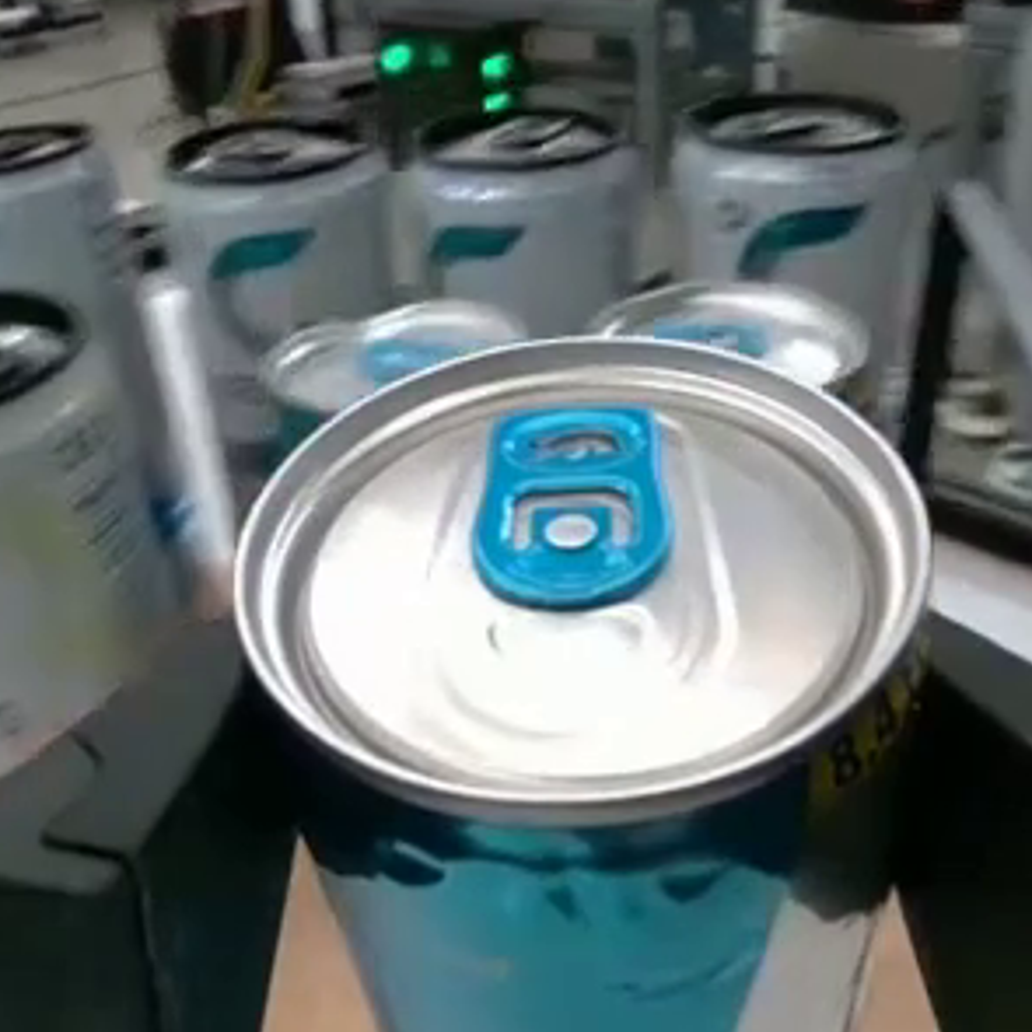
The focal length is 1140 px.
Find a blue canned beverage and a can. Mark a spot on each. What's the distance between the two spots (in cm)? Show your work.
Blue canned beverage: at (341, 358), depth ≈ 23.8 cm
Can: at (582, 554), depth ≈ 8.6 cm
Offset across the image ≈ 4.7 cm
Depth offset = 23.8 − 8.6 = 15.2 cm
Total distance = √(offset across the image² + depth offset²) = √(4.7² + 15.2²) = 15.9 cm
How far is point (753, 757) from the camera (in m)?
0.073
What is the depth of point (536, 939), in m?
0.079
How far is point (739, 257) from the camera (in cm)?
26.9
